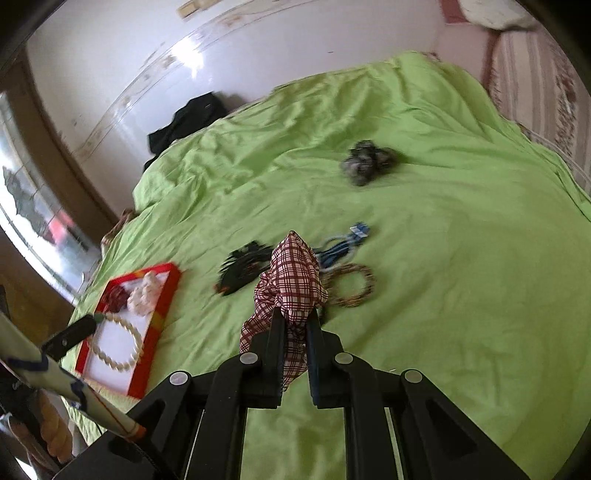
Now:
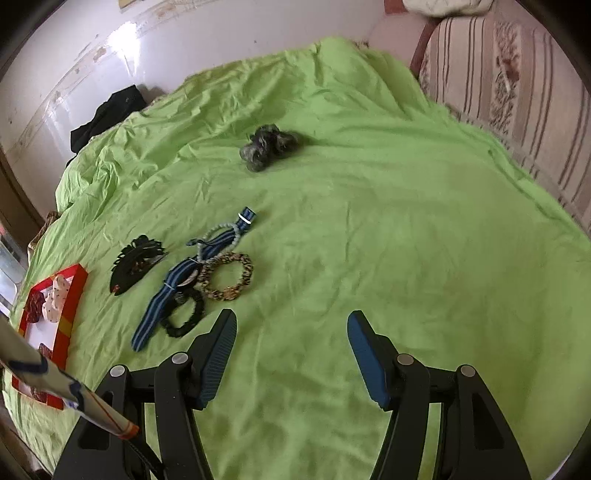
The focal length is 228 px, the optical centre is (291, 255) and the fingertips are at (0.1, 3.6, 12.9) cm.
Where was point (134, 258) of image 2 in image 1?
[247, 262]
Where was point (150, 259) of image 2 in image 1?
[259, 264]
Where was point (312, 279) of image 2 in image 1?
[424, 292]
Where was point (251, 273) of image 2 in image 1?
[372, 284]
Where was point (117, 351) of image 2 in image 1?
[226, 350]
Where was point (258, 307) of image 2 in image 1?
[379, 314]
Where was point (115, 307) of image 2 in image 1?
[223, 307]
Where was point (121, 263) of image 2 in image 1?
[233, 266]
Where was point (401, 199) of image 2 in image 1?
[491, 222]
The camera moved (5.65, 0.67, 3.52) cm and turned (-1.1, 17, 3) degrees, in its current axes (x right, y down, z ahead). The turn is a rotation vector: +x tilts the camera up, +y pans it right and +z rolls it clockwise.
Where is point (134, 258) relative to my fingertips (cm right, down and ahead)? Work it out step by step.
In image 1: (247, 262)
Lens distortion: too large to triangulate
Estimated depth ≈ 24.9 cm
Right of the camera ≈ -20.8 cm
Down from the camera ≈ 0.5 cm
Offset = (right, down, depth) - fingertips = (-20.8, 0.5, 24.9) - (0.1, 3.6, 12.9) = (-20.9, -3.1, 12.0) cm
Is that point where the fingertips would close? no
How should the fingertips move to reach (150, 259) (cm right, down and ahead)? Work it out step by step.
In image 1: (259, 264)
Lens distortion: too large to triangulate
Estimated depth ≈ 26.4 cm
Right of the camera ≈ -19.0 cm
Down from the camera ≈ 0.6 cm
Offset = (right, down, depth) - fingertips = (-19.0, 0.6, 26.4) - (0.1, 3.6, 12.9) = (-19.1, -3.0, 13.5) cm
Is that point where the fingertips would close? no
